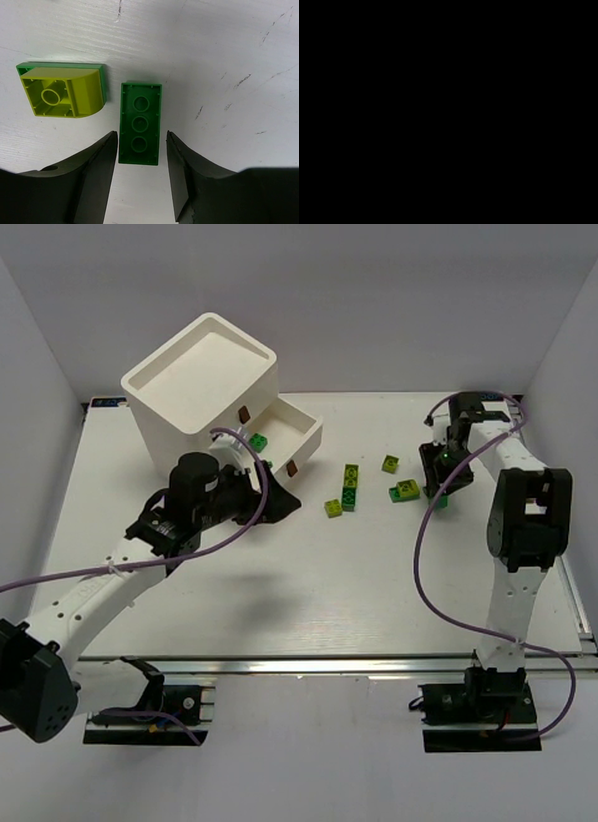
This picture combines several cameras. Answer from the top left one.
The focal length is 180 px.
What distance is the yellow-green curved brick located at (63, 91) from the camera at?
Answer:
Depth: 5.2 inches.
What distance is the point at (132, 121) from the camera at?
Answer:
Depth: 5.6 inches.
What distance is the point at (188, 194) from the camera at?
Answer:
Depth: 2.6 inches.
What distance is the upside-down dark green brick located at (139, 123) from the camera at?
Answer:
Depth: 5.7 inches.
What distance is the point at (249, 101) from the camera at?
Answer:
Depth: 6.1 inches.
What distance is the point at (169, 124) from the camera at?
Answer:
Depth: 6.8 inches.
